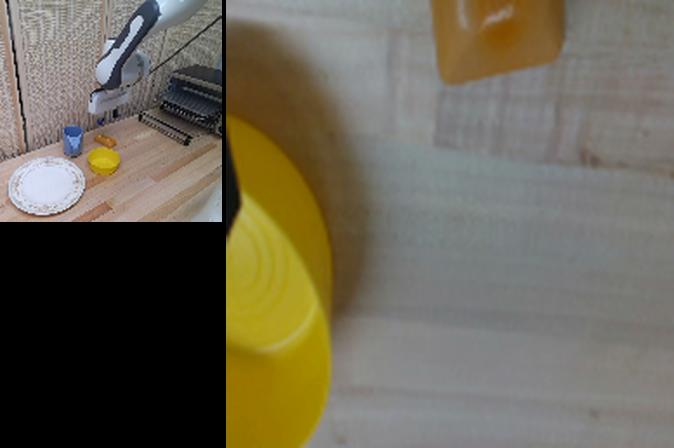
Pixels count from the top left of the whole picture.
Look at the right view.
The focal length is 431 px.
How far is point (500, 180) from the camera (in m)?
0.186
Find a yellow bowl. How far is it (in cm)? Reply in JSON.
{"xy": [269, 281], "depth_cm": 20.6}
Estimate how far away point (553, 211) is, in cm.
19.1
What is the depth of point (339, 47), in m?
0.166
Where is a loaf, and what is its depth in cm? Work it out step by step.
Pixel: (497, 36)
Opposite edges: (437, 42), (560, 42)
Apparent span = 560 - 437 = 123 px
True span ~ 4.2 cm
Depth = focal length * true span / apparent span = 431 * 4.2 / 123 = 14.7 cm
